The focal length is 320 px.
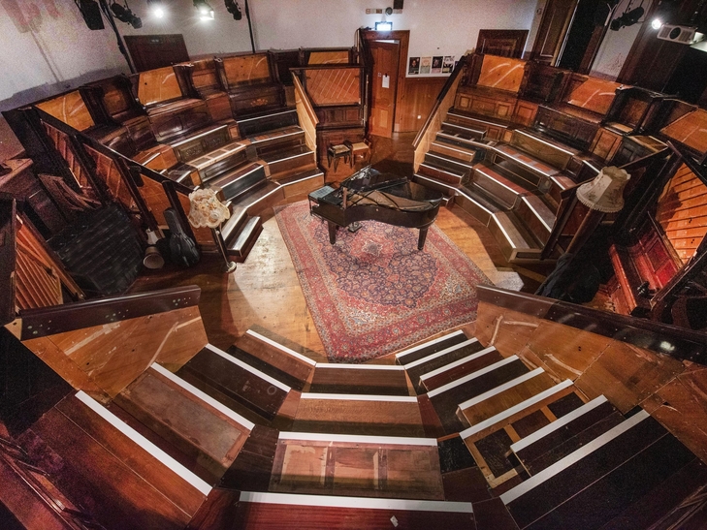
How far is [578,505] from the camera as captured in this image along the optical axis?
1.61 metres

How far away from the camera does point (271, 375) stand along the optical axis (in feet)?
9.85

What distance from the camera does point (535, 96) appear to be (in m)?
5.99

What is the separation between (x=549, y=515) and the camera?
1.57 meters

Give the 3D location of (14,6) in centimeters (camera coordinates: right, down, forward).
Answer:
(-399, -304, 381)

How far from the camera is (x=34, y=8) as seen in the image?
159 inches

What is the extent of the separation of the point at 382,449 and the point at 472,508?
0.54 m

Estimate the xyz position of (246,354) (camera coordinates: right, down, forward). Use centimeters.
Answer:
(-107, 89, 325)

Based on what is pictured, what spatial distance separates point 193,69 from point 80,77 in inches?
64.0

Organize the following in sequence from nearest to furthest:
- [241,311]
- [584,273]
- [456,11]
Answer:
[584,273] → [241,311] → [456,11]

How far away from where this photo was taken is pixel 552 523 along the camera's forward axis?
5.07 ft

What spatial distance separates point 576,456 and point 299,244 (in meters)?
4.23

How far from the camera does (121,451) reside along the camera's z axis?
1.79 metres

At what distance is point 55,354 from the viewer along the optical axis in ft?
6.24

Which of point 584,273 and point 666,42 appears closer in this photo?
point 584,273

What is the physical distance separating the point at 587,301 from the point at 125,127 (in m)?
6.51

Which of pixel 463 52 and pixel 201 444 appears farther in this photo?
pixel 463 52

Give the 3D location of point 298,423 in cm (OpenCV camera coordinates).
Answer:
(-40, 115, 234)

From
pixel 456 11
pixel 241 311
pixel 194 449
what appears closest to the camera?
pixel 194 449

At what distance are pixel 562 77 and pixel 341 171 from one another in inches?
171

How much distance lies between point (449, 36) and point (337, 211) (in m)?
5.26

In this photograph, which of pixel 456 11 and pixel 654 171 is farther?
pixel 456 11

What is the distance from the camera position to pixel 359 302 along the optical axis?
14.1 ft
